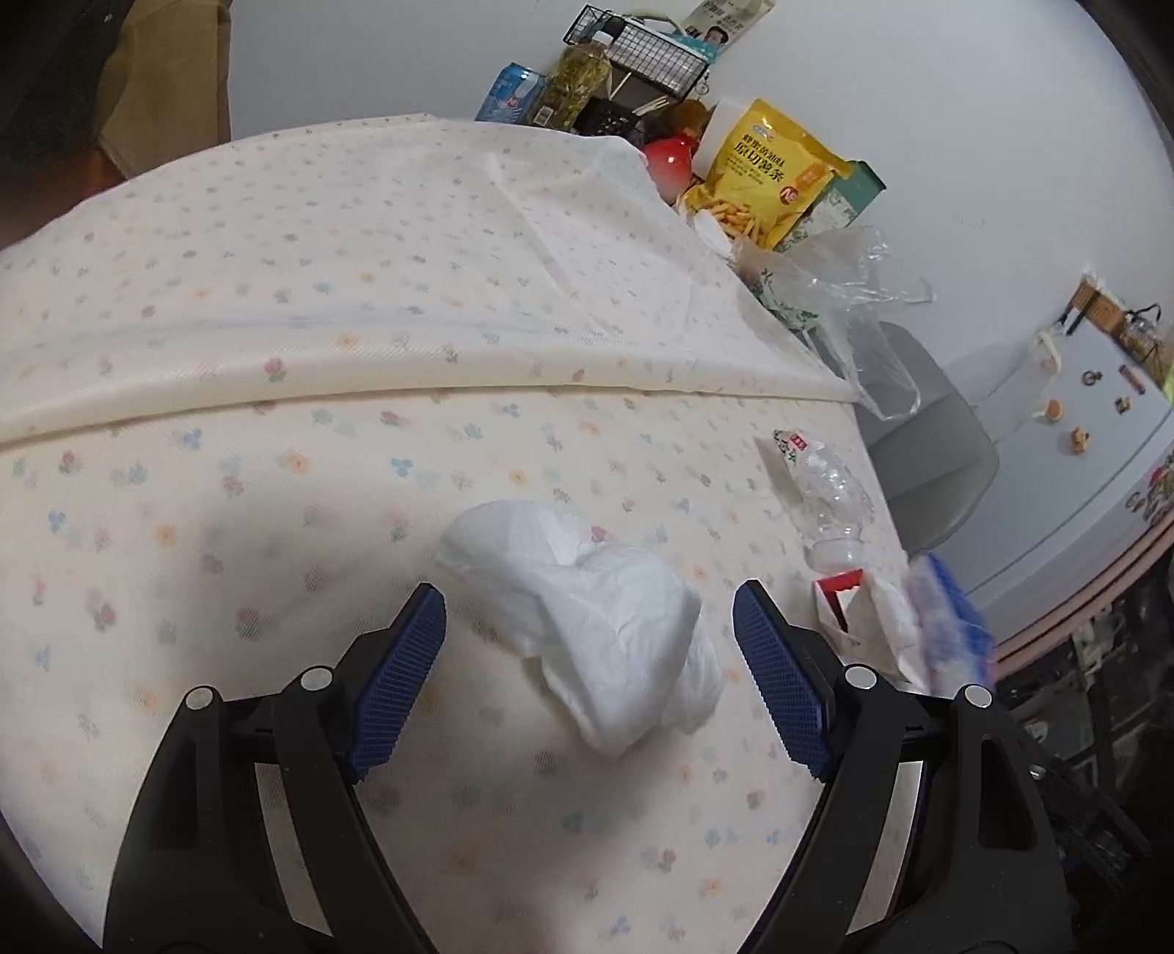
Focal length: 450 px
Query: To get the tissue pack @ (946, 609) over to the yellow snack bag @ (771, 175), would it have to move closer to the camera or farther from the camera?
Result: Farther.
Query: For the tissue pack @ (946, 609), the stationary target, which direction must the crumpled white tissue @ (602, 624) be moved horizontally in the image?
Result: Right.
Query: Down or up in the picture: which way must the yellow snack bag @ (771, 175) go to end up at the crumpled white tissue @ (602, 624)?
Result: Down.
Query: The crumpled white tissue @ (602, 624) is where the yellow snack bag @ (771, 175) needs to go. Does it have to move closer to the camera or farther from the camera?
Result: Closer.
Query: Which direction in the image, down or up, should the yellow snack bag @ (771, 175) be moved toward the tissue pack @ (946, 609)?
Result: Down.
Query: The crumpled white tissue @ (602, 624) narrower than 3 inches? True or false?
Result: True.
